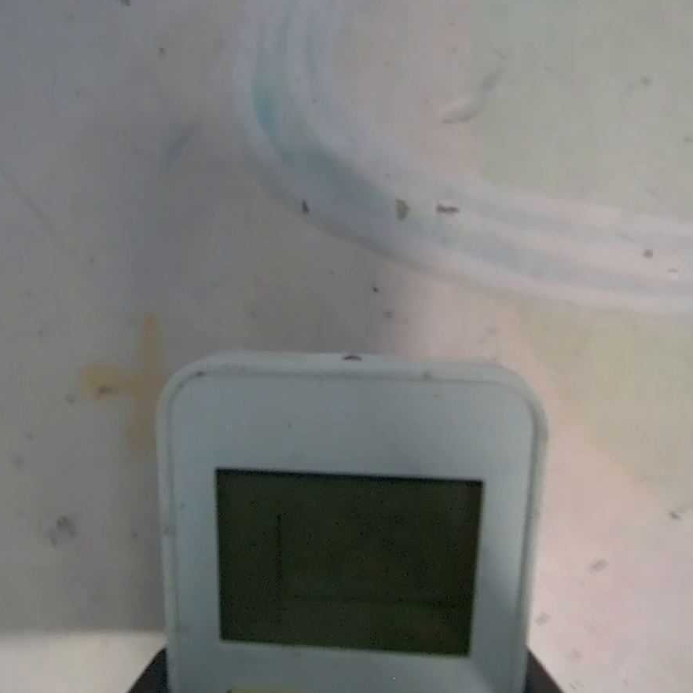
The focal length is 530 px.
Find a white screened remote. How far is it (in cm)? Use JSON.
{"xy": [350, 434], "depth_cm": 6.3}
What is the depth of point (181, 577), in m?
0.068
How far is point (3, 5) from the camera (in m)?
0.084
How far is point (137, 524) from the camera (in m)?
0.103
